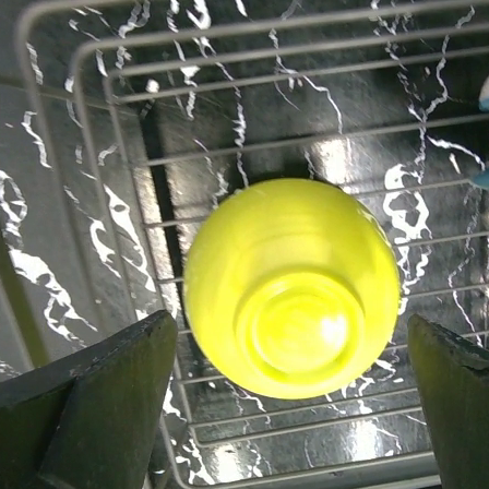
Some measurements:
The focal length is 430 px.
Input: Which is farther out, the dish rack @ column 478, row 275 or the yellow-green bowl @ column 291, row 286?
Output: The dish rack is the more distant one.
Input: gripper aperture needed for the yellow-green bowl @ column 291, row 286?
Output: The yellow-green bowl @ column 291, row 286: about 9.7 cm.
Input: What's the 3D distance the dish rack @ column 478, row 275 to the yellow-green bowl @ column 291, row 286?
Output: About 14.8 cm apart.
